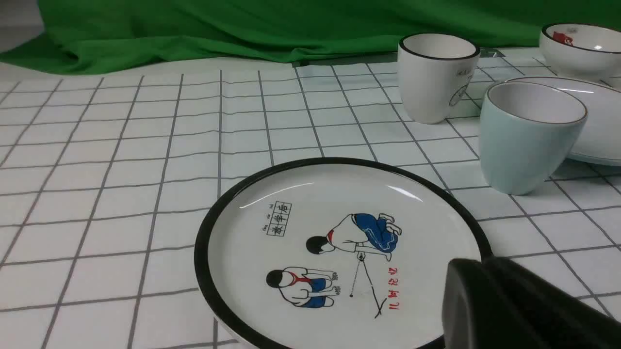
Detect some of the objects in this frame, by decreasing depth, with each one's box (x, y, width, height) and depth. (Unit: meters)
- green cloth: [0, 0, 621, 74]; 0.571 m
- white bowl: [539, 23, 82, 57]; 0.505 m
- white oval plate: [507, 77, 114, 89]; 0.420 m
- white cup: [398, 33, 82, 91]; 0.409 m
- light blue cup: [479, 81, 109, 114]; 0.315 m
- white oval plate: [195, 158, 296, 191]; 0.298 m

